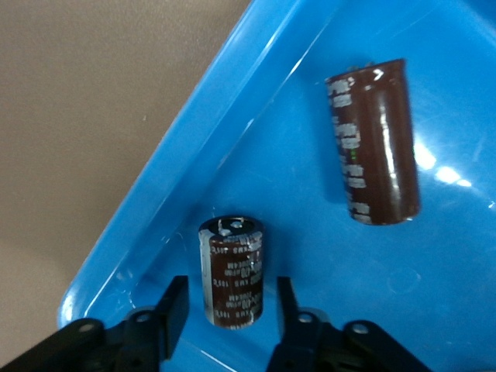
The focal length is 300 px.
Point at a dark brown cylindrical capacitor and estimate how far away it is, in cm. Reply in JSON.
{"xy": [369, 102], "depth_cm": 10.9}
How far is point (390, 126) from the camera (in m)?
0.110
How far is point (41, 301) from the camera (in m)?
0.180
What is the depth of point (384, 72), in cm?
10.4
